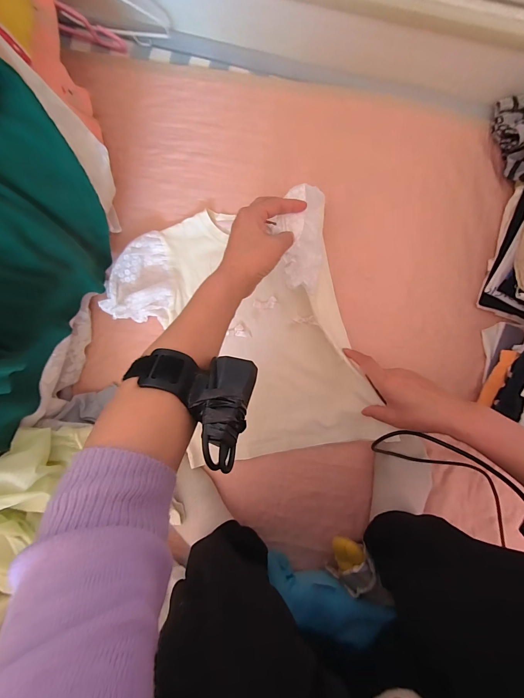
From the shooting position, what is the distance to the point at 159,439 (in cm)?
21.4

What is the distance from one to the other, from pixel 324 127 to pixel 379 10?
142 mm

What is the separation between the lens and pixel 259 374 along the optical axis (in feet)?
1.611

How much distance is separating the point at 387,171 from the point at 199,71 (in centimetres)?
34.0

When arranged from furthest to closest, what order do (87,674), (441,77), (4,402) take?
(441,77), (4,402), (87,674)

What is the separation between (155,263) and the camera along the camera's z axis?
48.2cm

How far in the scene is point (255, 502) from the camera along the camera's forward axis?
19.58 inches

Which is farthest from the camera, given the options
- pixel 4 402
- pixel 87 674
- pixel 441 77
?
pixel 441 77

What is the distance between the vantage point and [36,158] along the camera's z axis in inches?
11.99

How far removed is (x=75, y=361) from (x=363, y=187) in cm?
53.4

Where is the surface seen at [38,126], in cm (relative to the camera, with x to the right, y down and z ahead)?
(-22.2, -22.0, 29.7)

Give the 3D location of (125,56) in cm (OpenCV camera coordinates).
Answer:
(-22.2, -47.5, 48.7)

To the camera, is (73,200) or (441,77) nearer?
(73,200)

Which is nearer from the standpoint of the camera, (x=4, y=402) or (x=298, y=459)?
(x=4, y=402)

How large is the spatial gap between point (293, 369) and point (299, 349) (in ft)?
0.112

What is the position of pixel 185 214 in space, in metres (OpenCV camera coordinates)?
(-0.124, -0.218, 0.485)

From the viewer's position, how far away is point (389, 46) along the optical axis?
427mm

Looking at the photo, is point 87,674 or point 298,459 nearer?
point 87,674

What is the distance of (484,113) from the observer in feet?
1.533

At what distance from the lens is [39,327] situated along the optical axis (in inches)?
14.43

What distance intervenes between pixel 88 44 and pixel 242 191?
1.161 feet

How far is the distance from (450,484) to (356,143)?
565 millimetres

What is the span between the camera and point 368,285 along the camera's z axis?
48.5 centimetres
